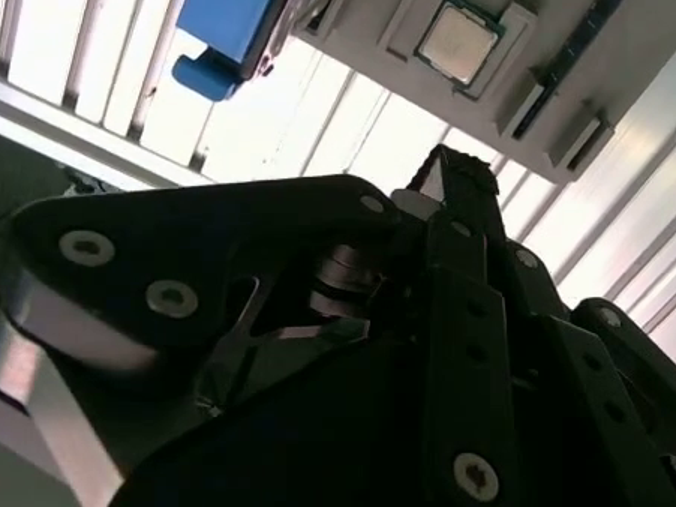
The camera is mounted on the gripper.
How wide is the processor chip at <456, 45> where the fingers would close on it? Spell it out.
three centimetres
